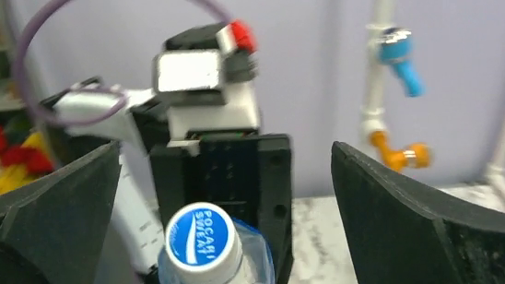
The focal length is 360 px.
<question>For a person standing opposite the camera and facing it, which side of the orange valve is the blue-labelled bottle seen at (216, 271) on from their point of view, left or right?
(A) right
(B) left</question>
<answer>A</answer>
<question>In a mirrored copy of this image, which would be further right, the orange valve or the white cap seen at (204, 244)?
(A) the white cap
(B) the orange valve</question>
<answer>A</answer>
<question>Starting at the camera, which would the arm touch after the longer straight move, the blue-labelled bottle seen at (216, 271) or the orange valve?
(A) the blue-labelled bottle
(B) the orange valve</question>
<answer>B</answer>
